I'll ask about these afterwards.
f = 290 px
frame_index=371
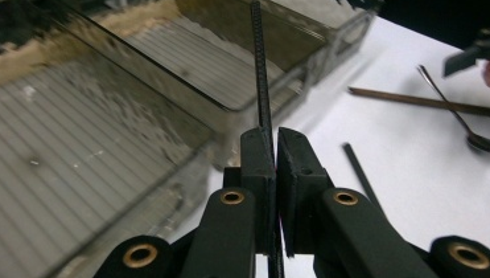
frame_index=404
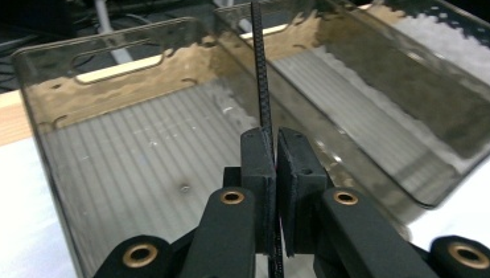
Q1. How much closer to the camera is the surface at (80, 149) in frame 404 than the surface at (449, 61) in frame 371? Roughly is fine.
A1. 3 inches.

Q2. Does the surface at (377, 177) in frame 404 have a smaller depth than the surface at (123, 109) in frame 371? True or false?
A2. True.

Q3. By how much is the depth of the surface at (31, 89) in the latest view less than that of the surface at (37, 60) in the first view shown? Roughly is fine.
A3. 3 inches.

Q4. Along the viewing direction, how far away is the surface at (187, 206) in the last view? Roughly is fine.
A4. 9 inches.

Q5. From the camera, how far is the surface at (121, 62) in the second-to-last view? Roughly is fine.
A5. 10 inches.

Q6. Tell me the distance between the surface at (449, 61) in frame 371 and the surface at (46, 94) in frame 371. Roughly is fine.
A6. 17 inches.

